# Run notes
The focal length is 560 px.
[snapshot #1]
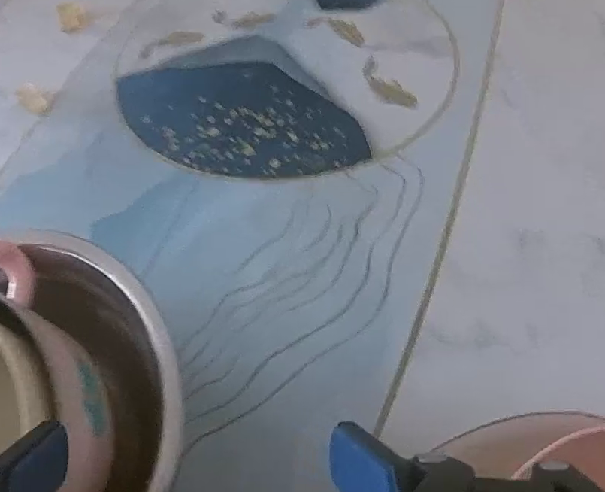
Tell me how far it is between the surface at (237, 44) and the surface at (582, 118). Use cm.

~25.3 cm

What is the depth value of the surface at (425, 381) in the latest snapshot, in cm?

~26.2 cm

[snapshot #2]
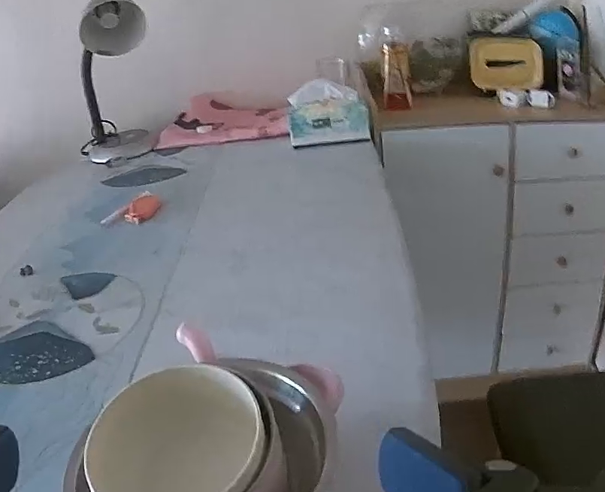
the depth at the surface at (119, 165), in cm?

~123.8 cm

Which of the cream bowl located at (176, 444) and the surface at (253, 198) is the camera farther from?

the surface at (253, 198)

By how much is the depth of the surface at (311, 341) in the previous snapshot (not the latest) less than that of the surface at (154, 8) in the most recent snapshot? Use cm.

108.3 cm

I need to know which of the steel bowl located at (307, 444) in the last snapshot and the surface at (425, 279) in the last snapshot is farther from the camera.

the surface at (425, 279) in the last snapshot

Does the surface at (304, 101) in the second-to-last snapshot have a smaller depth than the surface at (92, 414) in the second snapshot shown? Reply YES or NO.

YES

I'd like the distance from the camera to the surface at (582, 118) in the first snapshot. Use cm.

~34.1 cm

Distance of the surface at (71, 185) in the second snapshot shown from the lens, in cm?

~117.3 cm

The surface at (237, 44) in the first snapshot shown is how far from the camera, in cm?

~40.0 cm

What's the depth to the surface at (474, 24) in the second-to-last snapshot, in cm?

~39.5 cm

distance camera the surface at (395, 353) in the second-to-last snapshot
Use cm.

~27.0 cm

